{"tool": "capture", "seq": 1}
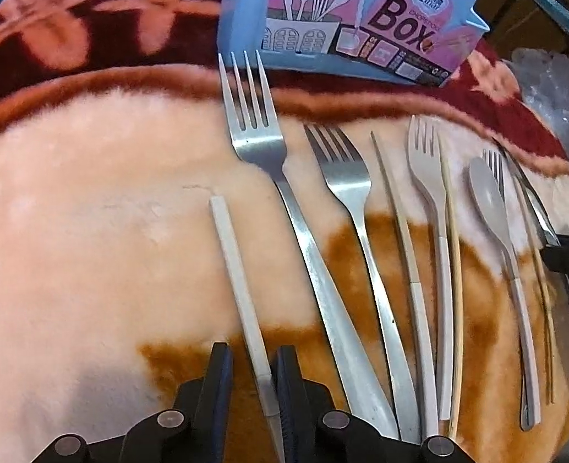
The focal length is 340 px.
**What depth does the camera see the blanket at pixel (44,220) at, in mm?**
119mm

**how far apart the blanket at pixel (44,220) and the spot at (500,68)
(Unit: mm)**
466mm

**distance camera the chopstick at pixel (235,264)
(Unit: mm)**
133mm

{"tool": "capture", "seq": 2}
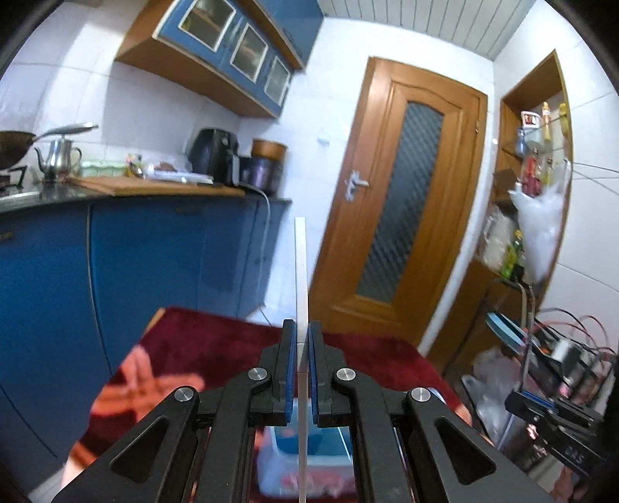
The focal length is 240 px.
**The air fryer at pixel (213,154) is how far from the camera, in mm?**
961mm

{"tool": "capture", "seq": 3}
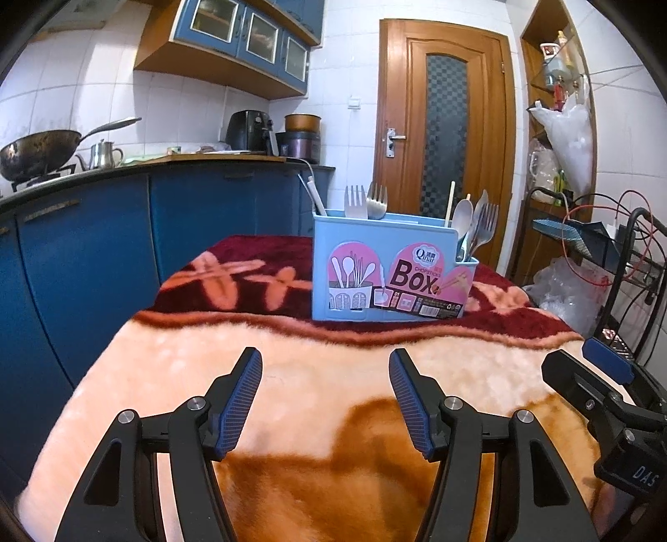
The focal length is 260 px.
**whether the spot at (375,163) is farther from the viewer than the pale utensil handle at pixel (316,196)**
yes

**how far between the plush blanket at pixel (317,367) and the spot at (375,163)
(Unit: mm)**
1467mm

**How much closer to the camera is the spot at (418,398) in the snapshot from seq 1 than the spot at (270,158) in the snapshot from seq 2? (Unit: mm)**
1149mm

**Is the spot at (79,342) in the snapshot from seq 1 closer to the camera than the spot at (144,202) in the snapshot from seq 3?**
yes

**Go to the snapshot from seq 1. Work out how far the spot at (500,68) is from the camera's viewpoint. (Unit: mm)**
322mm

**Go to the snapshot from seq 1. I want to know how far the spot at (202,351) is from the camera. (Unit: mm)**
116mm

